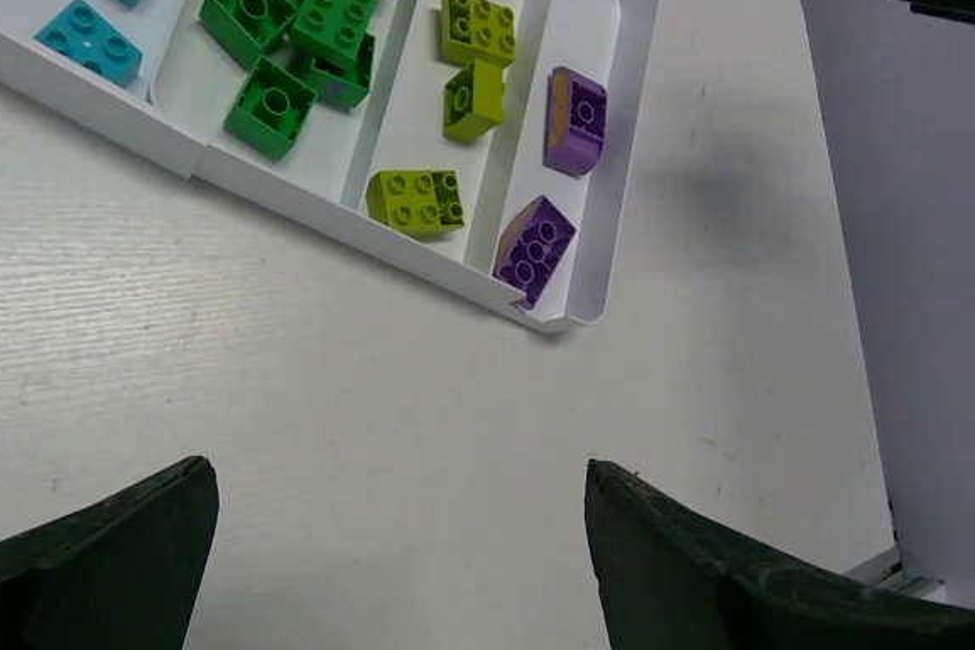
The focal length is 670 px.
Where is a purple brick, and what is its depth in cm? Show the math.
Location: (575, 97)
Edge pixels: (572, 174), (579, 75)
Apparent size = sqrt((579 - 572)^2 + (174 - 75)^2) = 99 px
Actual size ≈ 6.0 cm
Distance = focal length * actual size / apparent size = 670 * 6.0 / 99 = 40.6 cm
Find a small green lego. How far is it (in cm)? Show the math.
Location: (418, 203)
Edge pixels: (415, 171), (415, 237)
Apparent size = 237 - 171 = 66 px
Actual size ≈ 3.4 cm
Distance = focal length * actual size / apparent size = 670 * 3.4 / 66 = 34.5 cm
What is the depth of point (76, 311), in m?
0.29
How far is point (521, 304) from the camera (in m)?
0.38
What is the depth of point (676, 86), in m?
0.49
